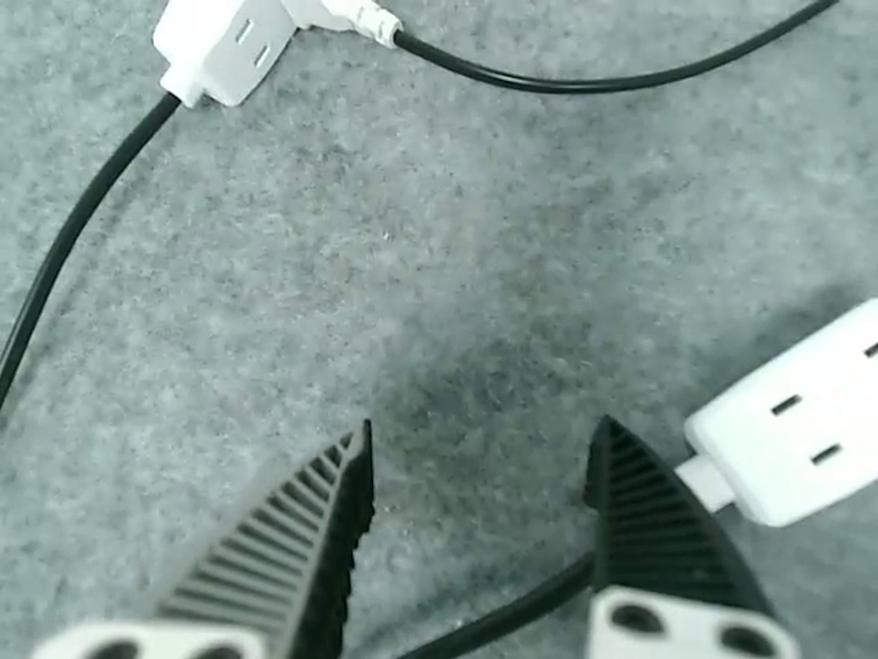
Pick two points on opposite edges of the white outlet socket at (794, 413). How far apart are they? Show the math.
True size ≈ 3.1 cm
Endpoints: (764, 365), (845, 495)
Size in pixels = √((845 − 764)² + (495 − 365)²) = 153 px
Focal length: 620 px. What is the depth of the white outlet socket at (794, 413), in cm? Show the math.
Distance = focal length × true size / size in pixels = 620 × 3.1 / 153 = 12.6 cm
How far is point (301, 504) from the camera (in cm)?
10.1
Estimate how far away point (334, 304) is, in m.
0.168
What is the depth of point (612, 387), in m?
0.155
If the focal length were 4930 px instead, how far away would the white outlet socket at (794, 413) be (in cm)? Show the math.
Distance = focal length × true size / size in pixels = 4930 × 3.1 / 153 = 99.9 cm
